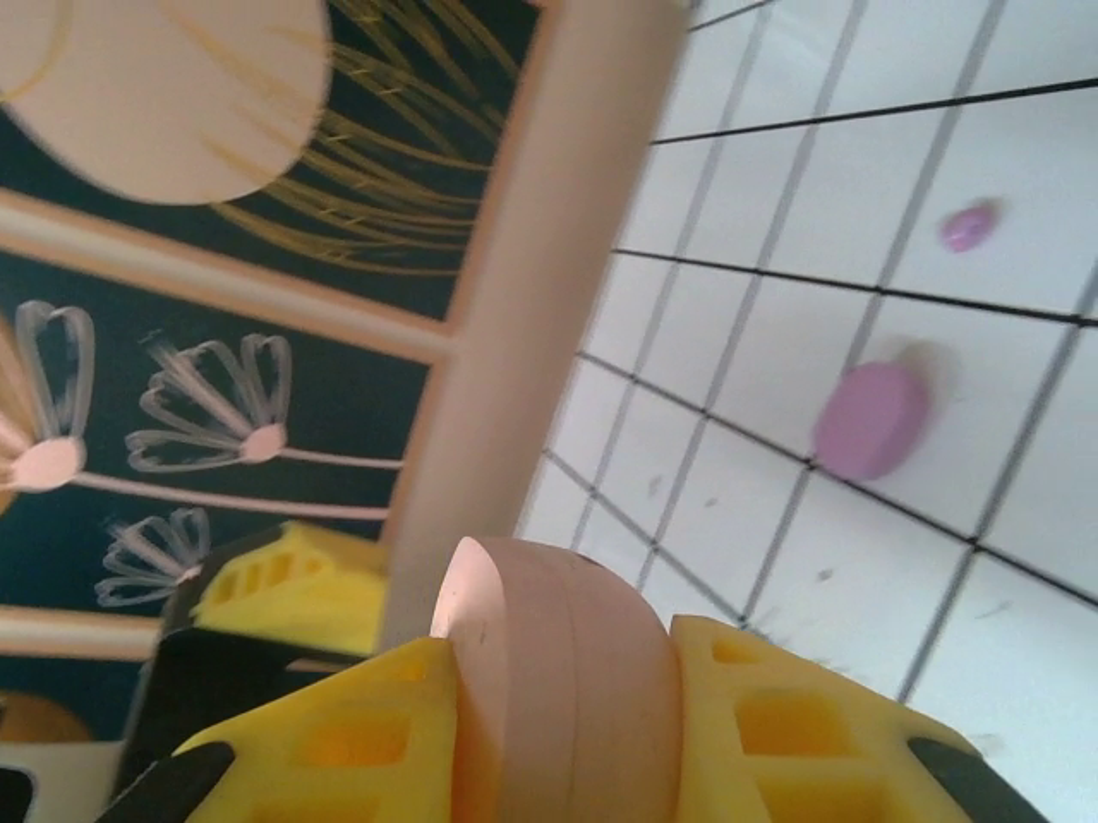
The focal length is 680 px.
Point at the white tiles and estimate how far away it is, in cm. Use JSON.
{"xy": [1031, 103], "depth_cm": 30.7}
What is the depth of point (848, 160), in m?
0.399
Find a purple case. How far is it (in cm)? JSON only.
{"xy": [872, 419], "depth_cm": 31.8}
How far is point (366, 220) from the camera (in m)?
0.620
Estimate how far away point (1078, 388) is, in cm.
26.6
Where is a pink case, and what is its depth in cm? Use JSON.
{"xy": [549, 662], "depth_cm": 7.5}
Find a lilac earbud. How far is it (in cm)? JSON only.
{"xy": [970, 225], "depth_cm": 31.4}
